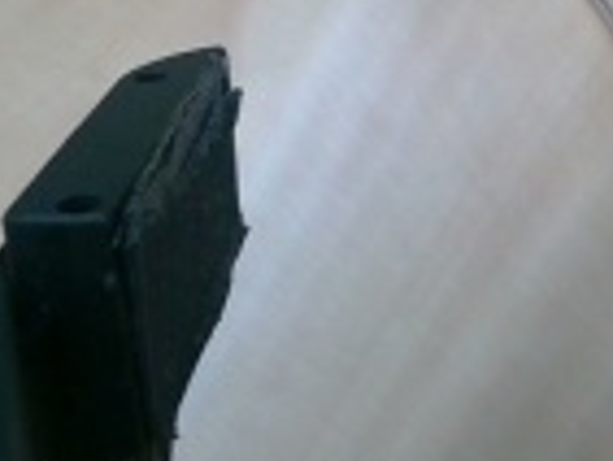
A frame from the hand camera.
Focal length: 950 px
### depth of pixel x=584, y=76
166 mm

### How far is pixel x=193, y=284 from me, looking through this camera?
92 mm

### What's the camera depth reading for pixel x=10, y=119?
185 mm

